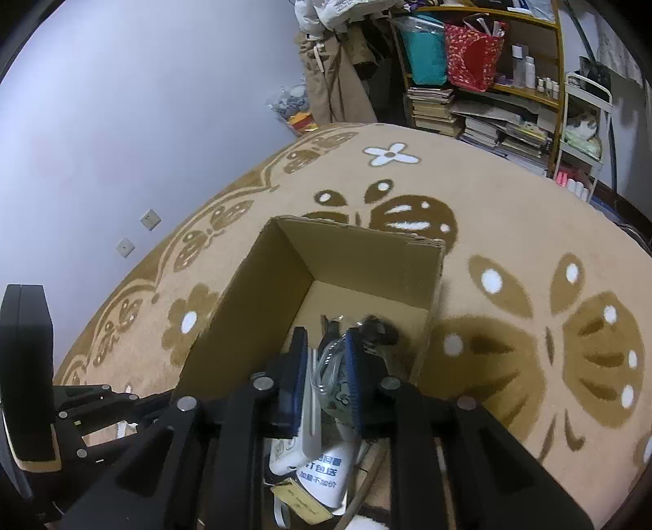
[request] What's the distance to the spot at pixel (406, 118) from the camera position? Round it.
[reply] 99 centimetres.
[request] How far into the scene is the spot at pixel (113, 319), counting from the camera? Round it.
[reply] 40 centimetres.
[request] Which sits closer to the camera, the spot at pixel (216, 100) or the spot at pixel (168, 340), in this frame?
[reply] The spot at pixel (168, 340).
